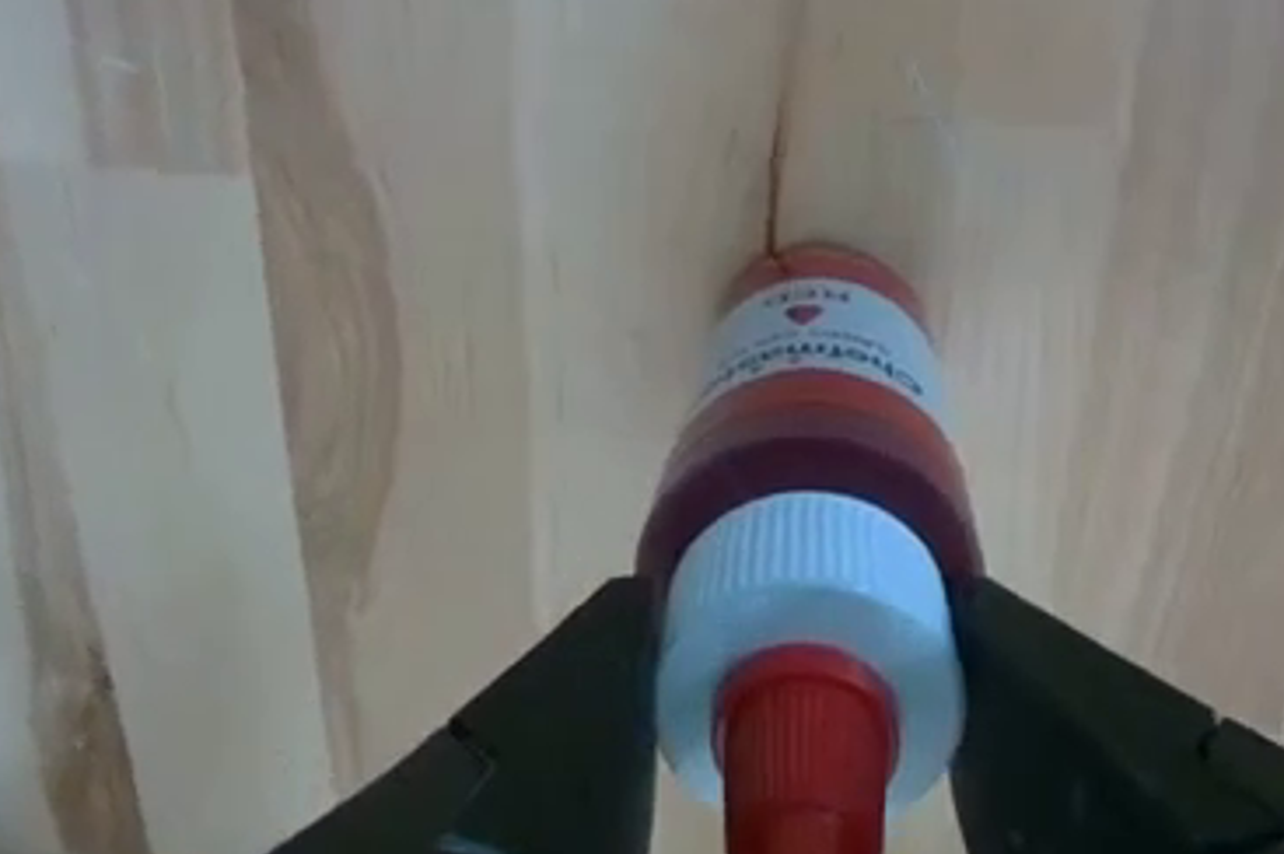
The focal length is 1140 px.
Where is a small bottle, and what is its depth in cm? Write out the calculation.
Position in the image: (806, 540)
Edges: (664, 633), (945, 598)
Size in the image = √((945 − 664)² + (633 − 598)²) = 283 px
True size ≈ 2.4 cm
Distance from the camera = focal length × true size ÷ size in the image = 1140 × 2.4 ÷ 283 = 9.7 cm
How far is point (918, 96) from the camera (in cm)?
16.5
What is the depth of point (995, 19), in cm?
16.0
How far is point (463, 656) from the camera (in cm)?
21.5
